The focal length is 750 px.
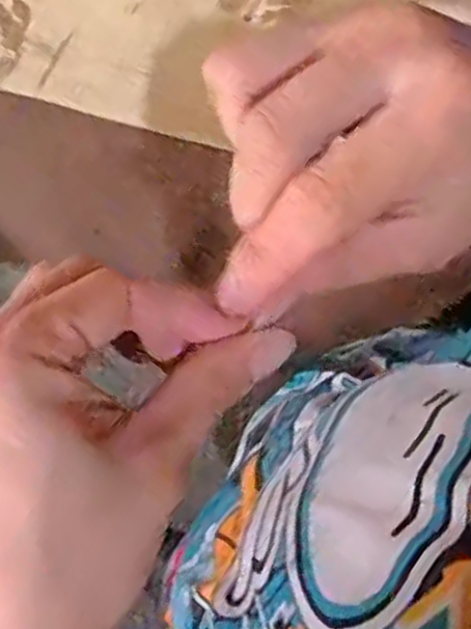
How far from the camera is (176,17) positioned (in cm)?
53.2

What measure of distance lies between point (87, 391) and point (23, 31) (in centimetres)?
42.1

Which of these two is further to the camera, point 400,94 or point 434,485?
point 434,485

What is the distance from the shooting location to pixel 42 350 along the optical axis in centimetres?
17.8

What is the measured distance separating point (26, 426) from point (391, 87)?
11.7 centimetres

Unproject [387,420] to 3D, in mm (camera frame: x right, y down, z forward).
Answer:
(70, 50, 366)

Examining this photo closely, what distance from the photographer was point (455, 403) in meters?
0.344

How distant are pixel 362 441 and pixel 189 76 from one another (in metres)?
0.297

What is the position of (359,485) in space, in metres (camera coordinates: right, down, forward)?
(0.053, 0.075, 0.343)

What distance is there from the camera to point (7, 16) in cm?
51.9

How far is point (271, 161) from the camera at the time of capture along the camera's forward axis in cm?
18.2

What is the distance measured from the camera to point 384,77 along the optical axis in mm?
179

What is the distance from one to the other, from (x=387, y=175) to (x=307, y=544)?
0.703ft

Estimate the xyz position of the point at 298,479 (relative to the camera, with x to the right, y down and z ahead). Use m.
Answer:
(0.031, 0.084, 0.396)

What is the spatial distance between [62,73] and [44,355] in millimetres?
392

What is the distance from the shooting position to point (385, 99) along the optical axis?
0.587 ft

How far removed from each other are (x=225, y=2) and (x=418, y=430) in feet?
1.152

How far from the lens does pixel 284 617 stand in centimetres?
34.4

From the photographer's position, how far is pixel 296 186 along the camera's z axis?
182 millimetres

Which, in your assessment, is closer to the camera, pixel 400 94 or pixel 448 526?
pixel 400 94
